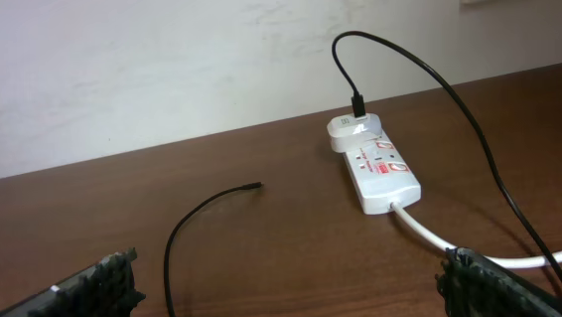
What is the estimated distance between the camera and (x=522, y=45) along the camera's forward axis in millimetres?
554

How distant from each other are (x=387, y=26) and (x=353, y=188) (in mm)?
314

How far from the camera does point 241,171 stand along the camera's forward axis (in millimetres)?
487

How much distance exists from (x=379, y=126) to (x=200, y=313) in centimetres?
30.5

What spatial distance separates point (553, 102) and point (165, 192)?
1.925 ft

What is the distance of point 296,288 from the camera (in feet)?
0.942

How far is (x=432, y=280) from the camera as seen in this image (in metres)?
0.263

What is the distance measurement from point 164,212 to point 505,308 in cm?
42.5

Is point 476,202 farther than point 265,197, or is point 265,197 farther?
point 265,197

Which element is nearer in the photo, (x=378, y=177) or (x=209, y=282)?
(x=209, y=282)

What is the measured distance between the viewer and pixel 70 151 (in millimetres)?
652

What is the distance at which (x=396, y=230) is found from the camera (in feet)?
1.046

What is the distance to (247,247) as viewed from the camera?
13.53 inches

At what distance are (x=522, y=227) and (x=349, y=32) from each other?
1.272 feet

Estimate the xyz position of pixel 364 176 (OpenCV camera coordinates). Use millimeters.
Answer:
(95, 20, 362)

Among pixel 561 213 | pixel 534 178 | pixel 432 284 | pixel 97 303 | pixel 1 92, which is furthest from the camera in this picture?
pixel 1 92

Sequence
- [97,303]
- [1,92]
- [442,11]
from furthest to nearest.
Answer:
1. [1,92]
2. [442,11]
3. [97,303]

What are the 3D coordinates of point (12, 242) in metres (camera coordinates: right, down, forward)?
(-0.374, 0.118, 0.456)

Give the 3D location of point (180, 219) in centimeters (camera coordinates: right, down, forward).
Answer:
(-12.9, 7.7, 41.6)

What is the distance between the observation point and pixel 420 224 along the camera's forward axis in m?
0.318

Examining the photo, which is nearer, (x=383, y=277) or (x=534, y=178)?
(x=383, y=277)

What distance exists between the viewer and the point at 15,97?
593mm

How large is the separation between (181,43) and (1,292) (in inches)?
16.35
